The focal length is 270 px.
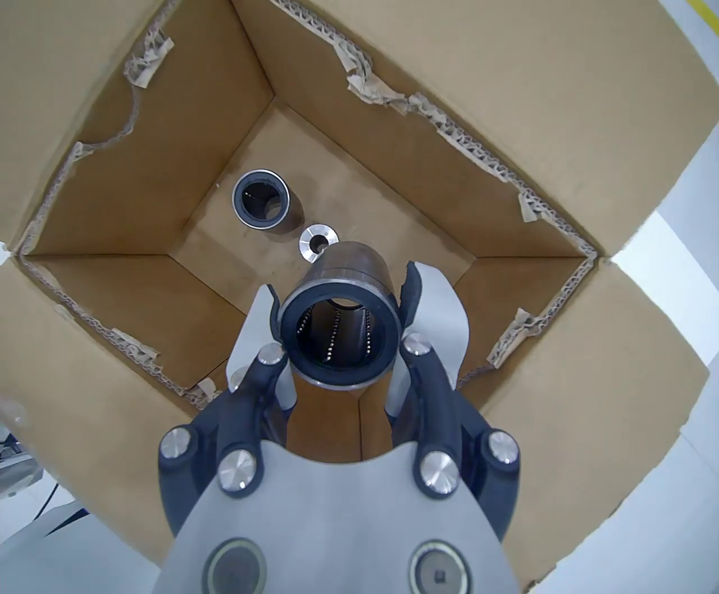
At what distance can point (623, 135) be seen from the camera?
0.13m

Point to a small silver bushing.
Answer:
[317,242]

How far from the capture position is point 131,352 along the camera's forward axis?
0.548 ft

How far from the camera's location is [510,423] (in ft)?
0.52

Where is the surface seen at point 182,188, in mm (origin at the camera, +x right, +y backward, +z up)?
(-165, -261, 97)

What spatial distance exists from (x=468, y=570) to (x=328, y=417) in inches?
8.77

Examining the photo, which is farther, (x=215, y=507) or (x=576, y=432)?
(x=576, y=432)

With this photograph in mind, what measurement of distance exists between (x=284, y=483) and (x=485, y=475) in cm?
4.9

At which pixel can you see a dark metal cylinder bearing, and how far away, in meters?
(338, 331), 0.126 meters

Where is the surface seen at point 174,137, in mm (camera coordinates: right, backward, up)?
(-143, -212, 122)

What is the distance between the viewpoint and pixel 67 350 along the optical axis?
0.16 meters

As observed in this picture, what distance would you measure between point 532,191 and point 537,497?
0.626 ft

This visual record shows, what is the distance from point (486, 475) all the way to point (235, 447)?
62 millimetres

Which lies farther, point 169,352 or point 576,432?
point 169,352

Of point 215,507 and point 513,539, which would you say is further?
point 513,539

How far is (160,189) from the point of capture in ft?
0.78

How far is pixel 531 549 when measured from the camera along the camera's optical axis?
0.16 meters

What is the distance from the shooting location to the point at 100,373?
0.526ft

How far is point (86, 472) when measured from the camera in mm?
167
